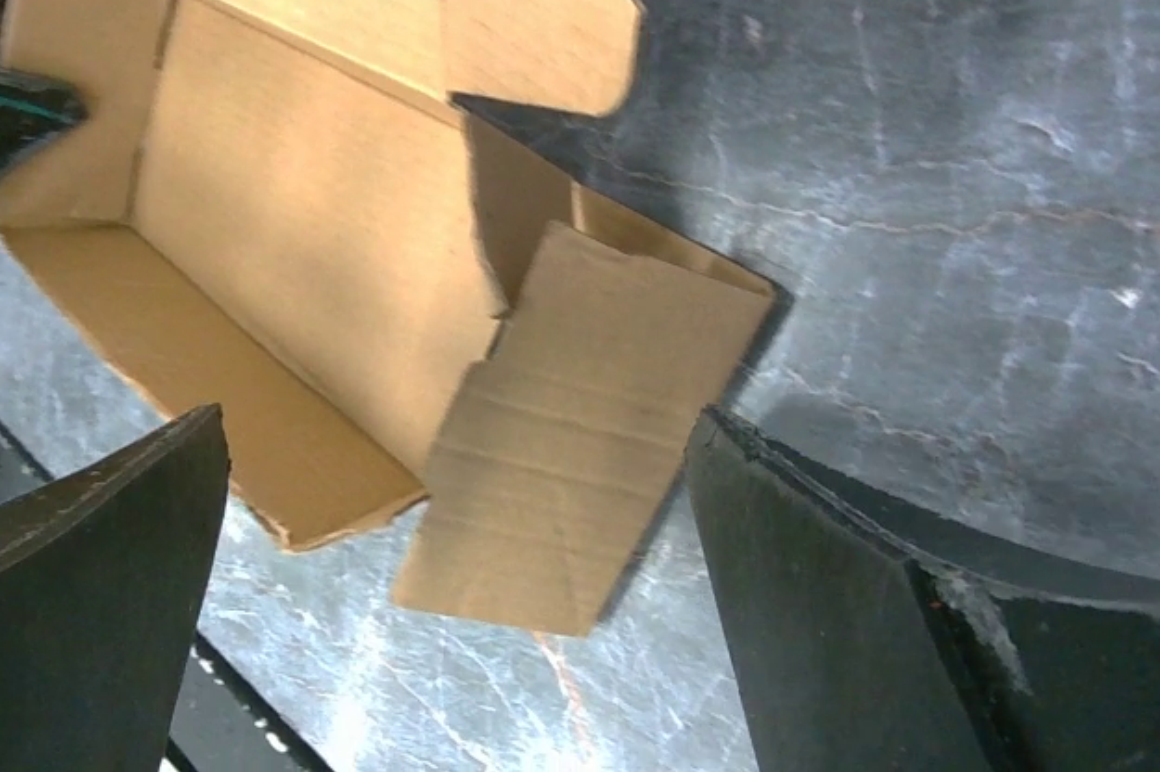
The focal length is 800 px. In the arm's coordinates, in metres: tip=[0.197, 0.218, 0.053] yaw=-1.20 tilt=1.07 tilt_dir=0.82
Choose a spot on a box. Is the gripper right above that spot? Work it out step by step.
Box: at (322, 262)
Where the gripper would land: (462, 420)
Error right in the picture ≈ -0.085 m
Error up in the picture ≈ 0.039 m
Picture right, in the arm's axes = (cos(yaw), sin(yaw)) = (cos(-1.20), sin(-1.20)) = (0.362, -0.932)
Picture up, in the arm's axes = (-sin(yaw), cos(yaw)) = (0.932, 0.362)
Move = error right × picture right + error up × picture up = -0.085 × (0.362, -0.932) + 0.039 × (0.932, 0.362) = (0.006, 0.093) m
Goal = tip + move = (0.197, 0.218) + (0.006, 0.093) = (0.203, 0.311) m
Distance to move = √(0.006² + 0.093²) = 0.093 m
Lined up (within 0.02 m)? 0.093 ≥ 0.02, so no
